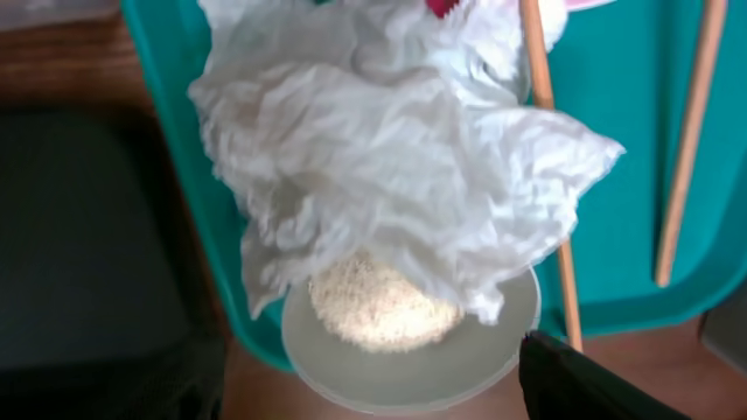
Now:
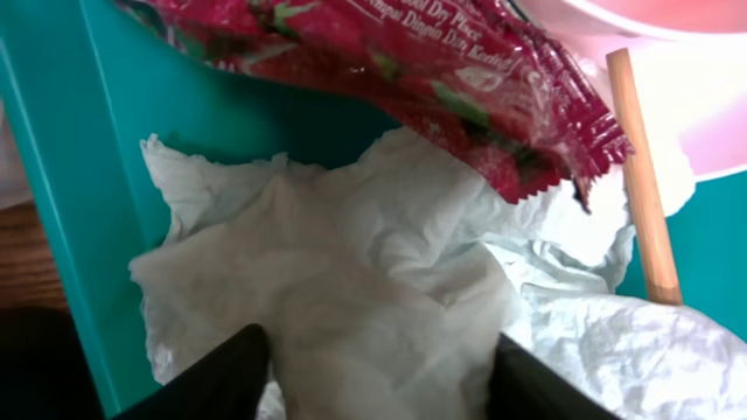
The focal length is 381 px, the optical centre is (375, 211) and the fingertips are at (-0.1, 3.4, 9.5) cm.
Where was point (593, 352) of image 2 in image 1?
[507, 148]
